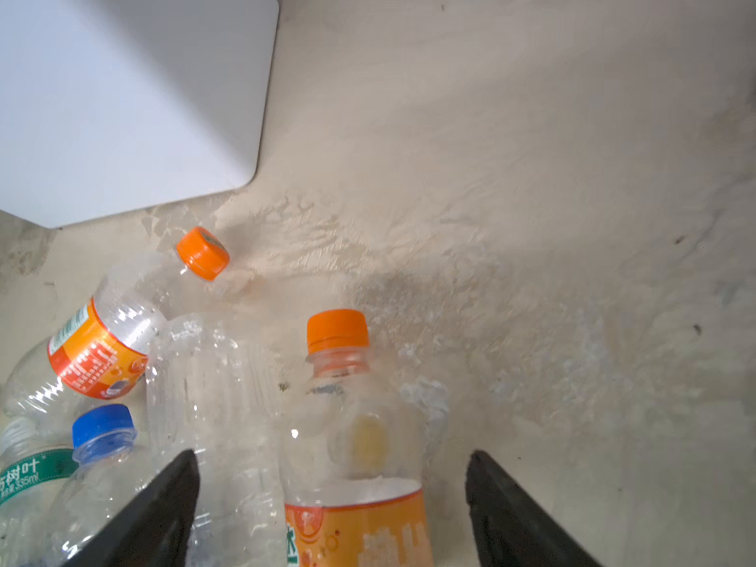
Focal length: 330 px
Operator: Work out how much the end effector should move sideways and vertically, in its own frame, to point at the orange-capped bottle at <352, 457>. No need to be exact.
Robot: The gripper should go 0.01 meters right and 0.03 meters down.
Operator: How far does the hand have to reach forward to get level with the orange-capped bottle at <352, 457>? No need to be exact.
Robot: 0.03 meters in the pointing direction.
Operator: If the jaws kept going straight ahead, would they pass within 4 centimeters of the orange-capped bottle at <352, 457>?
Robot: yes
